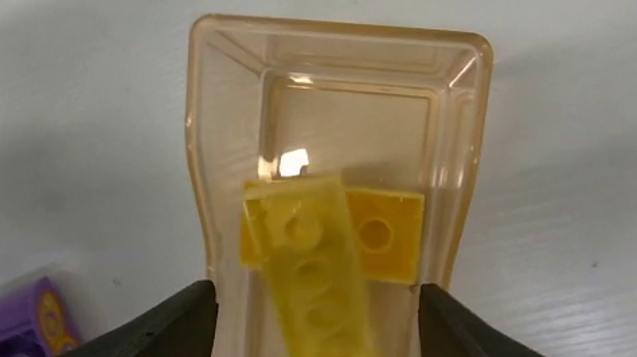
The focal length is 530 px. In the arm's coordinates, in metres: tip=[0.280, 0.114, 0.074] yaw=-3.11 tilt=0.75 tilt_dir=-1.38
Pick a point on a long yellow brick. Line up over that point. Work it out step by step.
Long yellow brick: at (317, 299)
Going straight down, the gripper lands at: (327, 279)
Offset right in the picture ≈ -0.003 m
Offset up in the picture ≈ -0.007 m
Picture right, in the arm's axes = (cos(yaw), sin(yaw)) = (cos(-3.11), sin(-3.11)) = (-1.000, -0.032)
Picture up, in the arm's axes = (-sin(yaw), cos(yaw)) = (0.032, -1.000)
Move = offset right × picture right + offset up × picture up = -0.003 × (-1.000, -0.032) + (-0.007) × (0.032, -1.000) = (0.003, 0.007) m
Target = tip + move = (0.280, 0.114) + (0.003, 0.007) = (0.283, 0.121) m
Length of the move = √(0.003² + 0.007²) = 0.008 m
Lined up already (within 0.02 m)? 0.008 < 0.02, so yes
